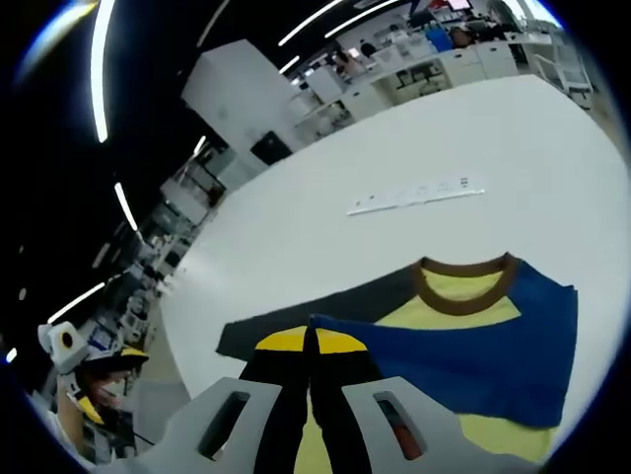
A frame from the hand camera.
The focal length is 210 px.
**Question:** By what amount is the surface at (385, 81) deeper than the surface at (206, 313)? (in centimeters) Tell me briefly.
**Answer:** Roughly 131 centimeters farther from the camera.

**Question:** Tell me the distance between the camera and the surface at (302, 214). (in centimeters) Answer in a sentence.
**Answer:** It's 58 centimeters away.

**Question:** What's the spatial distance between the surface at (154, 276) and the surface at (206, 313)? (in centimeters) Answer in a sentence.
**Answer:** My estimate is 596 centimeters.

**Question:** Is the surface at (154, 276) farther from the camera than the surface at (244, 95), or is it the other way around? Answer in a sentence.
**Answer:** I think the surface at (154, 276).

